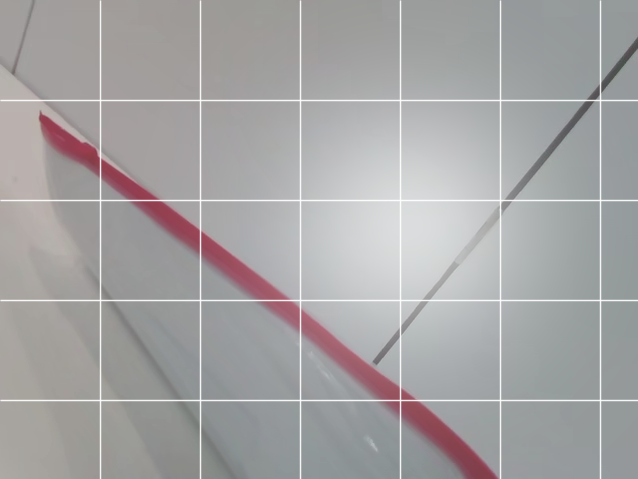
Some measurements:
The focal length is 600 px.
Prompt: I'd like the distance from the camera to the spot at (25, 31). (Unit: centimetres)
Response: 54.6

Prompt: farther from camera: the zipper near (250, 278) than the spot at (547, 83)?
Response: yes

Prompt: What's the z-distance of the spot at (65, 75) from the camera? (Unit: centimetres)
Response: 53.2

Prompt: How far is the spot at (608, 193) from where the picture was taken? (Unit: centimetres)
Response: 34.3

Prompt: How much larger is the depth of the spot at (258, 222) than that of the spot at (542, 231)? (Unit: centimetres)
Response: 9.9

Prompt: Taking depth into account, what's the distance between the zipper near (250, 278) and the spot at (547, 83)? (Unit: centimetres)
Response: 25.3

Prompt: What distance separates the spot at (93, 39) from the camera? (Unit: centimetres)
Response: 50.7

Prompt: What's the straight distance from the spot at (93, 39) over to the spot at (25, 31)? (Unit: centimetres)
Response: 8.8

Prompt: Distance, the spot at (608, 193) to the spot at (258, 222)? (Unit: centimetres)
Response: 24.3

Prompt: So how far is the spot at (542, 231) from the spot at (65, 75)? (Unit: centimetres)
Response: 41.8

